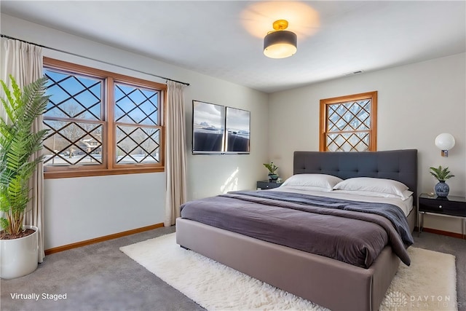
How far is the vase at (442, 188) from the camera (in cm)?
334.2
